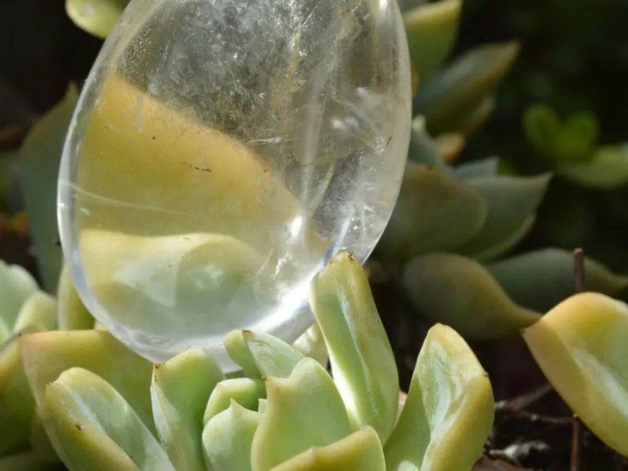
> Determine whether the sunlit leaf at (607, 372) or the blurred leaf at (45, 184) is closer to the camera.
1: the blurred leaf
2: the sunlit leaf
2
